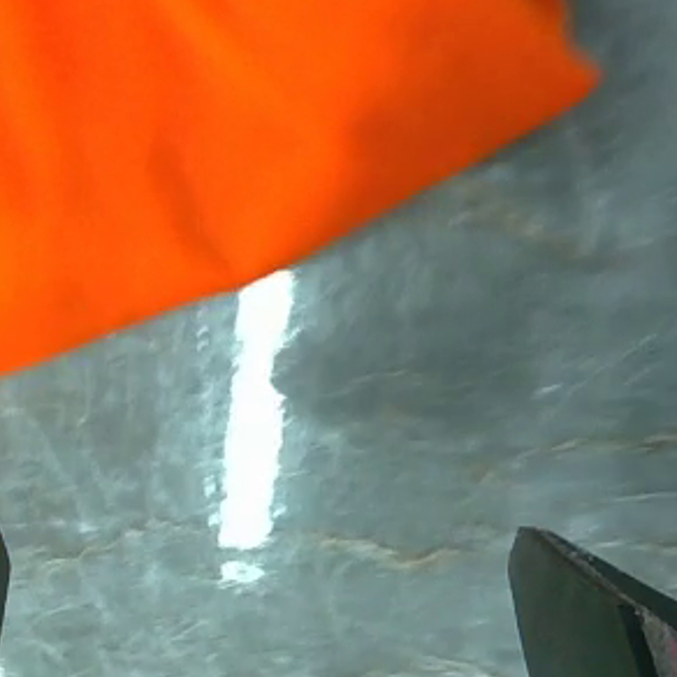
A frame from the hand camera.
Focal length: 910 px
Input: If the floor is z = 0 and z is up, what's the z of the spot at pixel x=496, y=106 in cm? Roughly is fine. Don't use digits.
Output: two centimetres
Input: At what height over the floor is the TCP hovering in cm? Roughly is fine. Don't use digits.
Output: six centimetres
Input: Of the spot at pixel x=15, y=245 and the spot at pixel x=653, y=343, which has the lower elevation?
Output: the spot at pixel x=653, y=343
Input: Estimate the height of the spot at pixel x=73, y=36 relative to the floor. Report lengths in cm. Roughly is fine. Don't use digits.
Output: three centimetres
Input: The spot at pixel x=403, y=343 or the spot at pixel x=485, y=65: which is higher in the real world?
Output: the spot at pixel x=485, y=65
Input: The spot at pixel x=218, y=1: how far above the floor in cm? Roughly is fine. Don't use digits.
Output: three centimetres
